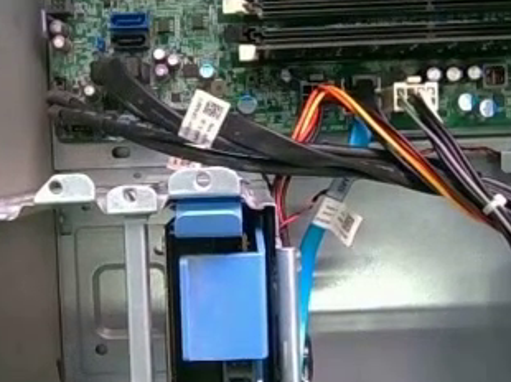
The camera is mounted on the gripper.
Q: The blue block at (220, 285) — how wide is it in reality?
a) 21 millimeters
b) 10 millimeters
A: a
